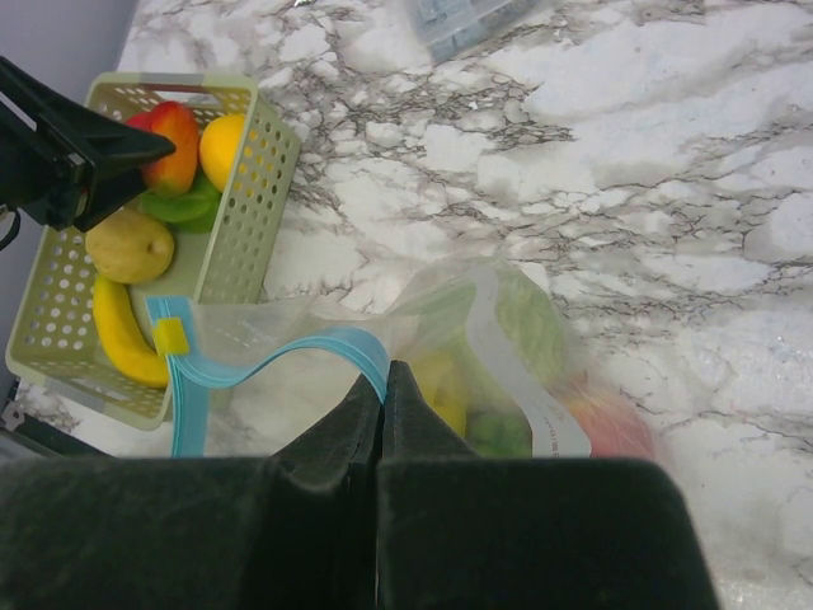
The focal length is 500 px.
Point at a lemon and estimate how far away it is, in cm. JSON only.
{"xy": [221, 134], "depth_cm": 43.2}
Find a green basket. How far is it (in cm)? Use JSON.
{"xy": [55, 352], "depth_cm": 48.7}
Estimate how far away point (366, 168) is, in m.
0.45
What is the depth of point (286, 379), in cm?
44.3
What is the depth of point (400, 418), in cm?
9.9
